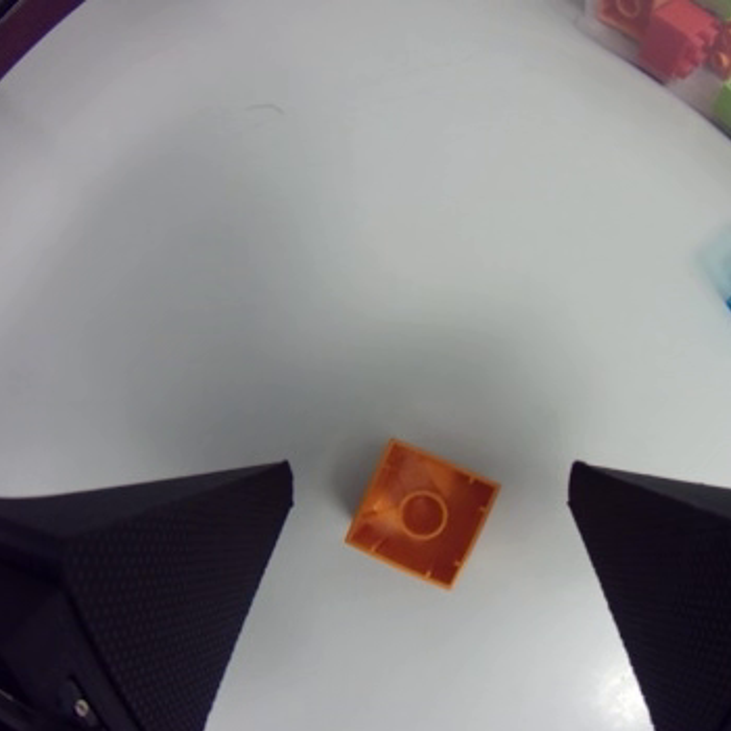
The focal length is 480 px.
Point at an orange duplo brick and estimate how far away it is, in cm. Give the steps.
Pixel: (425, 508)
Opposite edges: (369, 489), (475, 538)
Size in pixels = √((475 − 369)² + (538 − 489)²) = 117 px
Real size ≈ 3.1 cm
Depth = focal length × real size / size in pixels = 480 × 3.1 / 117 = 12.7 cm
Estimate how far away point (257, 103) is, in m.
0.19
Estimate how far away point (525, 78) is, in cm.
17.9
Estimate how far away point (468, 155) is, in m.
0.17
